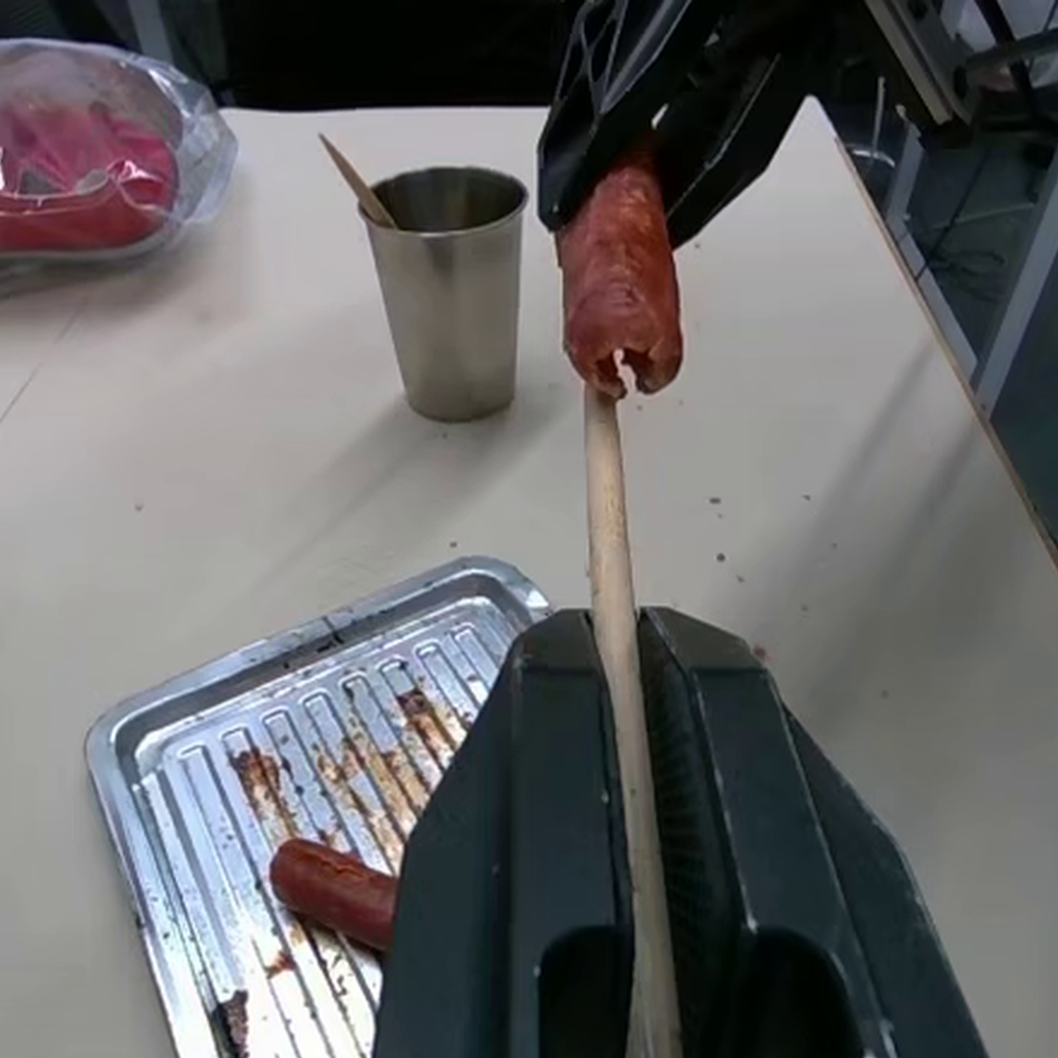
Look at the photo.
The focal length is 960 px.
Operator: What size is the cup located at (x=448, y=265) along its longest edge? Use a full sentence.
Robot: A ruler laid along the cup located at (x=448, y=265) would read about 9.6 cm.
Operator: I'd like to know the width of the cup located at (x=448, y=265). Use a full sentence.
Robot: The estimated width of the cup located at (x=448, y=265) is 5.2 cm.
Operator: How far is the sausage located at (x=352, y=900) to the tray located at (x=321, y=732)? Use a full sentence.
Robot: The Euclidean distance from the sausage located at (x=352, y=900) to the tray located at (x=321, y=732) measures 6.4 cm.
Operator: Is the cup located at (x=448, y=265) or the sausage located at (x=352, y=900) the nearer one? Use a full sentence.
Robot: Comparing the cup located at (x=448, y=265) and the sausage located at (x=352, y=900), the smaller distance from the camera belongs to the sausage.
